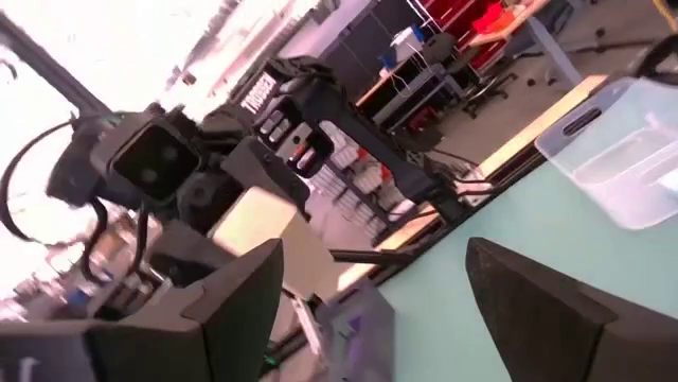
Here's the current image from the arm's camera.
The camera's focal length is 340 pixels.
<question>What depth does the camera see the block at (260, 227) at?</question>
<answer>That's 0.16 m.</answer>
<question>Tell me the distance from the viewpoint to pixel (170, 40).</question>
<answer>Estimated at 3.40 m.</answer>
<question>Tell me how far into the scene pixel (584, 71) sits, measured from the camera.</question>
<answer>Around 2.63 m.</answer>
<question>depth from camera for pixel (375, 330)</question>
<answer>The camera is 0.54 m from pixel (375, 330).</answer>
